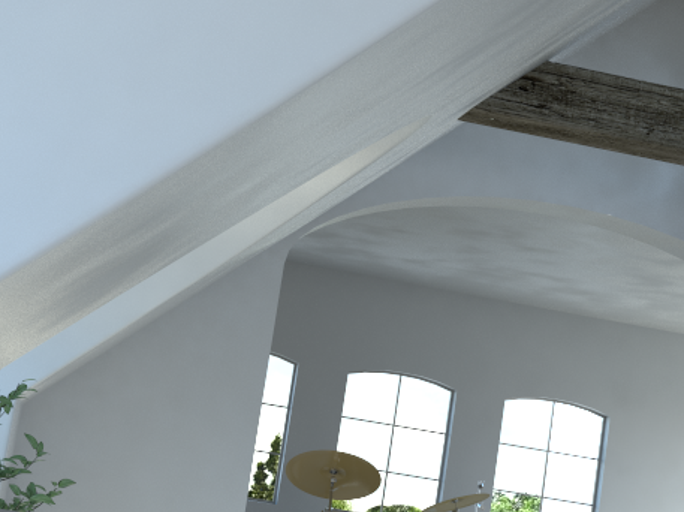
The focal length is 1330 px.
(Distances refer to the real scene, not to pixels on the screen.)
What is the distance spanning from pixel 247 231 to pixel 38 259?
306 cm

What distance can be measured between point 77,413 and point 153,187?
438 centimetres

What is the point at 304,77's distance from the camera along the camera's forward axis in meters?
1.40

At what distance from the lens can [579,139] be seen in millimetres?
5049

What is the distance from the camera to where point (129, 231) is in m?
1.66

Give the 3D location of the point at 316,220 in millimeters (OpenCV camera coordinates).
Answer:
(-116, -157, 5950)

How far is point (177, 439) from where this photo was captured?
5686 mm

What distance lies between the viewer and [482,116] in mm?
4916

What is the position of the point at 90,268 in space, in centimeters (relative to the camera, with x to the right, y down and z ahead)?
(-34, 2, 180)

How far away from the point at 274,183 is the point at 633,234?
435 cm

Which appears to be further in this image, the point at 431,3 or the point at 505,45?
the point at 505,45

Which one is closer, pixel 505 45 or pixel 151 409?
pixel 505 45

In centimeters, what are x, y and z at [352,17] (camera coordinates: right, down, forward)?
(1, -25, 139)

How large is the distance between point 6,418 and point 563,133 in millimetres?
2274

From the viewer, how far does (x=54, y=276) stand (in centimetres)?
161

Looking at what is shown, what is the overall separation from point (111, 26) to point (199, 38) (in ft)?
0.30

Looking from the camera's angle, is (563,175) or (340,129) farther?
(563,175)

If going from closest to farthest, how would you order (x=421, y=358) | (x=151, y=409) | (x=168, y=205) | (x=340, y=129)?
1. (x=168, y=205)
2. (x=340, y=129)
3. (x=151, y=409)
4. (x=421, y=358)

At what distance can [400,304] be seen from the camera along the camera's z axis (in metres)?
11.3

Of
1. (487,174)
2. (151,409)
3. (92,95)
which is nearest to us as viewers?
(92,95)

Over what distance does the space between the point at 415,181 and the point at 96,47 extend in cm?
475

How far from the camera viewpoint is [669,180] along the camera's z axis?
20.8ft

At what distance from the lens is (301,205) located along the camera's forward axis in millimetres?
4354
